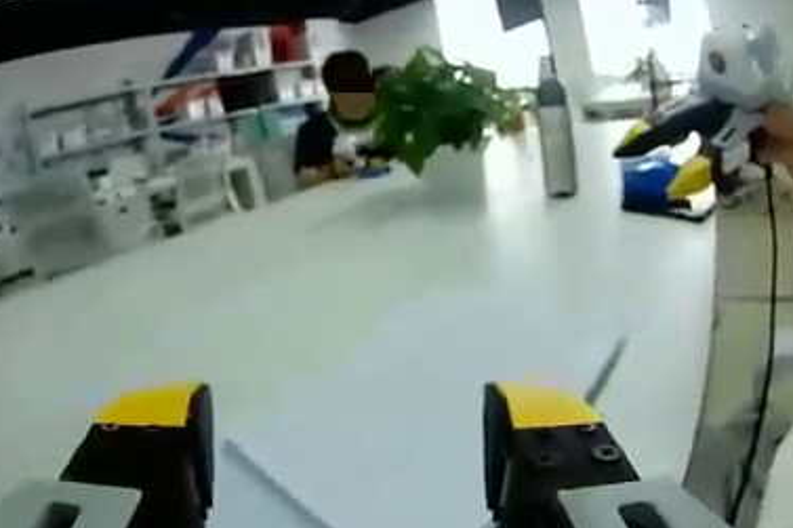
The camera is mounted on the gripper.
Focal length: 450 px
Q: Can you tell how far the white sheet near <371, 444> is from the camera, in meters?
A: 0.299 m
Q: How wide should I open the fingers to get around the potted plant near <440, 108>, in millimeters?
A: 248 mm
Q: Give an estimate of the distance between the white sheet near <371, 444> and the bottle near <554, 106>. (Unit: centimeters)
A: 73.0 cm
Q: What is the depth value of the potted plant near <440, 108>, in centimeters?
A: 87.0 cm
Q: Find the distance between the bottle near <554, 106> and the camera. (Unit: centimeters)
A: 79.0 cm
